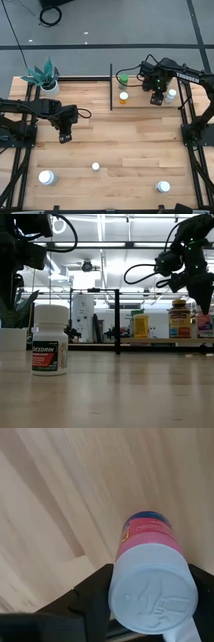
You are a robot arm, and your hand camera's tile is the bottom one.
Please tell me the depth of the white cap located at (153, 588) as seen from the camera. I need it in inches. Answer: 3.1 inches
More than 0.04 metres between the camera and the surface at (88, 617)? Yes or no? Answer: yes
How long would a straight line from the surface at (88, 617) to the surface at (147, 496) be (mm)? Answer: 121 millimetres
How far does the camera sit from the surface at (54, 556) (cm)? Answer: 24.8 centimetres
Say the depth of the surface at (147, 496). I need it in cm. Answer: 16.3 centimetres
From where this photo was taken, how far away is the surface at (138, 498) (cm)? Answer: 16.4 centimetres
